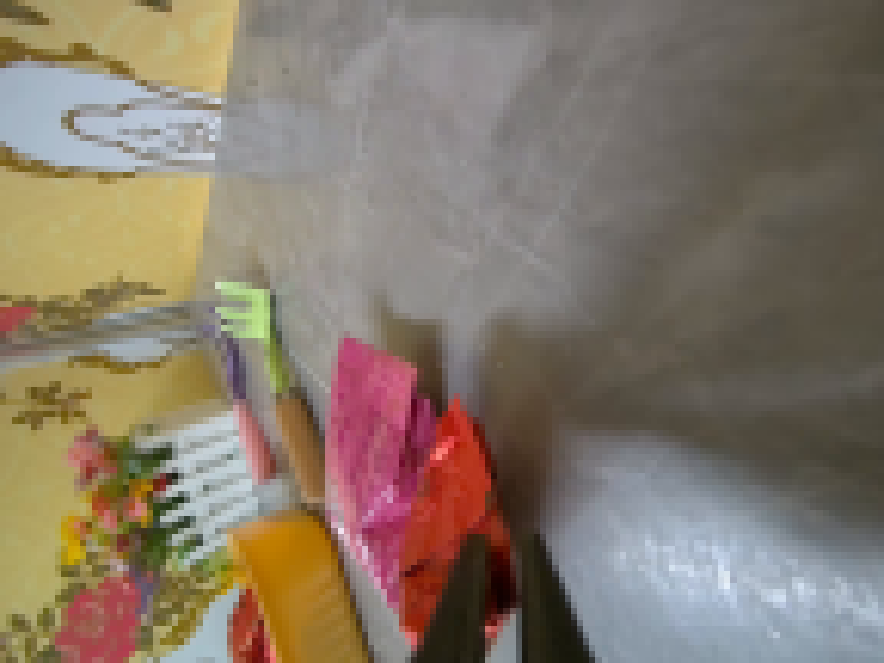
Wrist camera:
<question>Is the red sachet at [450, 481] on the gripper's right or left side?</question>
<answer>left</answer>
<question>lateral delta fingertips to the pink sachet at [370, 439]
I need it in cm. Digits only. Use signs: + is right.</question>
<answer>-5.2</answer>
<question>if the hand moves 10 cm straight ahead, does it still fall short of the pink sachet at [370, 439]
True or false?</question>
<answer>false</answer>
